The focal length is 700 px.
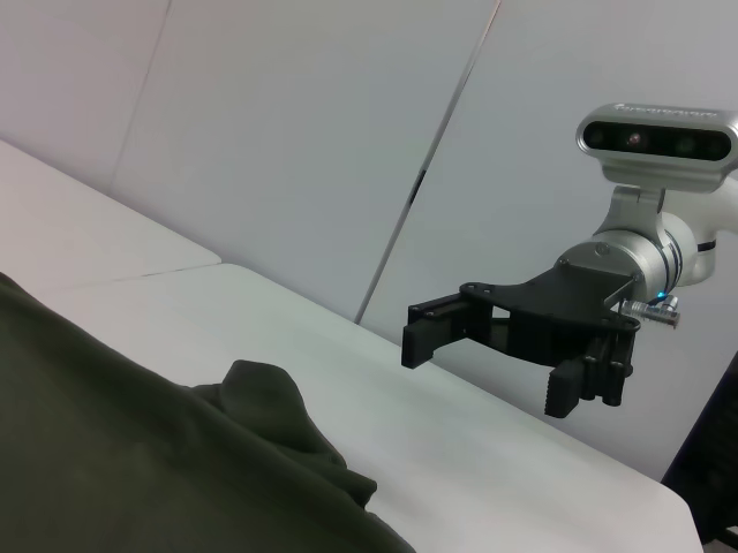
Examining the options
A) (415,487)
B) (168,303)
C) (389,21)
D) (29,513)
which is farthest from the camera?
(389,21)

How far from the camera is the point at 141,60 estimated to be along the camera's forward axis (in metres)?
0.90

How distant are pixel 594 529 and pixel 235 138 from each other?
0.59 m

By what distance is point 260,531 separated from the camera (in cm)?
40.0

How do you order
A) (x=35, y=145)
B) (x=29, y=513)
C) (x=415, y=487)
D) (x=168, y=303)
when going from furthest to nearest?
(x=35, y=145), (x=168, y=303), (x=415, y=487), (x=29, y=513)

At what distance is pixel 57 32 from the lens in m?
0.93

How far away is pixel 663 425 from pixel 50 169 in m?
0.81

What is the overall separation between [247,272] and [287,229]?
7.3cm

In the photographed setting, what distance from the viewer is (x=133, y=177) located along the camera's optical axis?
930 millimetres

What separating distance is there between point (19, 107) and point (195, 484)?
771 millimetres

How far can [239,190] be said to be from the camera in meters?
0.88

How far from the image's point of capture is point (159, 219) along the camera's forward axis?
3.030 ft

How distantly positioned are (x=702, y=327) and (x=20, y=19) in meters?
0.93

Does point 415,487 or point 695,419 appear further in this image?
point 695,419

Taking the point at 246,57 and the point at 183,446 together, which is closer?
the point at 183,446

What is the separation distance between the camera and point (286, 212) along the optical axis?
34.13 inches

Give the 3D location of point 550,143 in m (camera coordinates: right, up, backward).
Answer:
(0.201, 0.147, -0.751)

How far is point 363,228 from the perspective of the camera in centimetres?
83.6

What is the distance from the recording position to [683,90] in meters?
0.70

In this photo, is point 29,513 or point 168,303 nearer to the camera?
point 29,513

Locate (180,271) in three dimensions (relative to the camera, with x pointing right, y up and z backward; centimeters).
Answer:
(-19.9, 1.1, -77.5)

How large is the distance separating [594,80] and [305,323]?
15.68 inches

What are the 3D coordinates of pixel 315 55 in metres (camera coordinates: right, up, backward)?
(-0.054, 0.265, -0.826)
